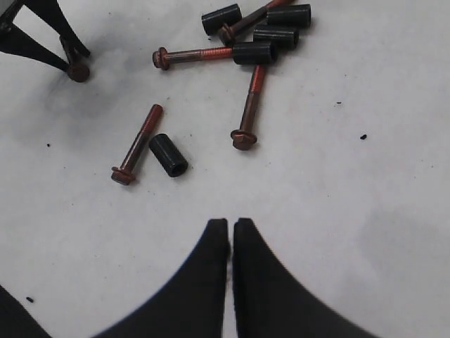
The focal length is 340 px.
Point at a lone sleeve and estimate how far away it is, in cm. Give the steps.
Location: (169, 155)
Edges: (154, 136), (182, 174)
Apparent span = √((182 - 154)² + (174 - 136)²) = 47 px
Real span ≈ 3.7 cm
Distance = focal length × real span / apparent span = 340 × 3.7 / 47 = 26.8 cm
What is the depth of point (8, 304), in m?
0.273
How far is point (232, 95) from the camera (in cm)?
28.2
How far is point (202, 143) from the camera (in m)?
0.274
